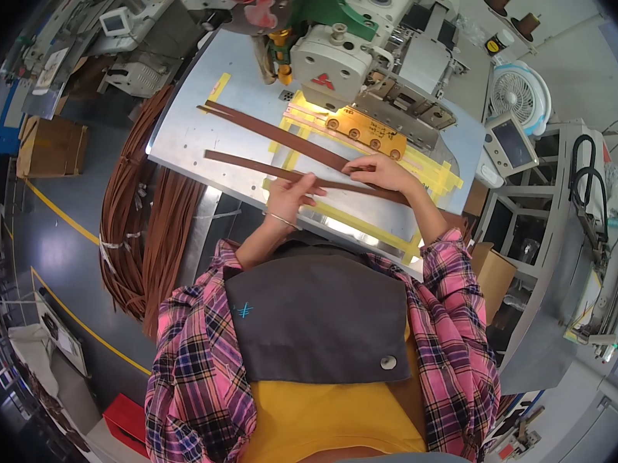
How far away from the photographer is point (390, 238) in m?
0.527

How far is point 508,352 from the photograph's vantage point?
681mm

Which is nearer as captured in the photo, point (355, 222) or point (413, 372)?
point (413, 372)

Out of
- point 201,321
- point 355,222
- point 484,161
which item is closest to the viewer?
point 201,321

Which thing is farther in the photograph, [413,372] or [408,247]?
[408,247]

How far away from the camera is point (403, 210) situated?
1.733 ft

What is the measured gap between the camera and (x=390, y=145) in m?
0.474

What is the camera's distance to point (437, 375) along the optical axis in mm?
176

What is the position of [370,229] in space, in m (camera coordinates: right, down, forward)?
(0.138, -0.005, 0.525)

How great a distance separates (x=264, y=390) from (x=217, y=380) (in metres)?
0.046

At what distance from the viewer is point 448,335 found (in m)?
0.219

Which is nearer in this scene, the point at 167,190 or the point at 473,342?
the point at 473,342

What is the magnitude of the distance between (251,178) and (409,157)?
367 mm

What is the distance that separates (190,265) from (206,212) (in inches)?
8.27

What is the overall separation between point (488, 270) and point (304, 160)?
0.894 m

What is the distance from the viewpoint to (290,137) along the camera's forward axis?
494 mm

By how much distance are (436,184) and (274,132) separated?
1.311 ft

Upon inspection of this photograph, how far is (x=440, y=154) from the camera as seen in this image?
50.1 cm

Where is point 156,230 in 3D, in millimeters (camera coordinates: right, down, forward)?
(-551, -6, 727)

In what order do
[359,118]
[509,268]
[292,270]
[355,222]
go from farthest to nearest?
[509,268]
[355,222]
[359,118]
[292,270]

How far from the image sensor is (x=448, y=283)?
13.27 inches

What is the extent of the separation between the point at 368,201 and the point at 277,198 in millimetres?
229

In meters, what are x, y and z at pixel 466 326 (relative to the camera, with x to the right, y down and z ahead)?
(0.208, 0.126, 0.245)
